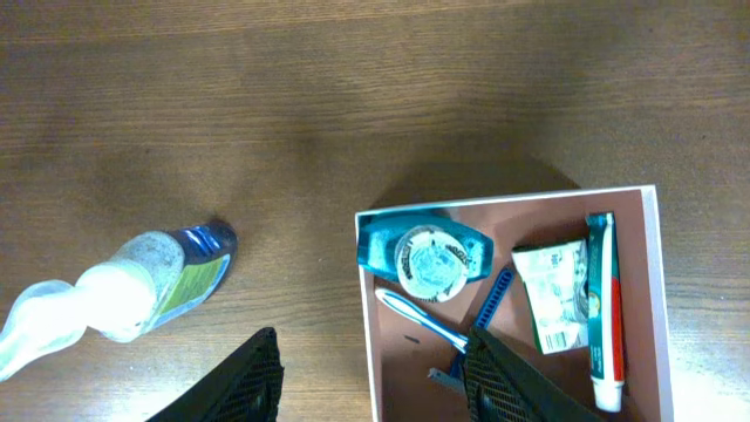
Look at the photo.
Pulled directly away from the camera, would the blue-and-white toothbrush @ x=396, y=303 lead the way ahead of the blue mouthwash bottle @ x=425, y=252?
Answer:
yes
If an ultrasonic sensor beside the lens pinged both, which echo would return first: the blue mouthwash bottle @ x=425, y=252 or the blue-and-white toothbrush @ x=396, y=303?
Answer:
the blue mouthwash bottle
